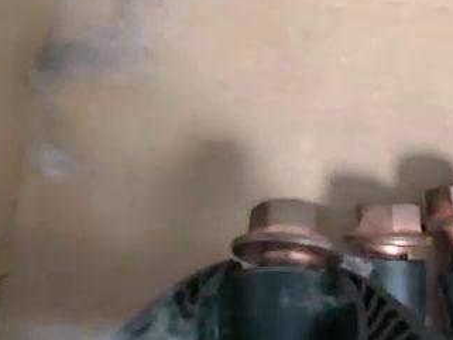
[INFO] the copper-coloured hex-head bolt at column 288, row 229 aperture needed (cm): 1.4
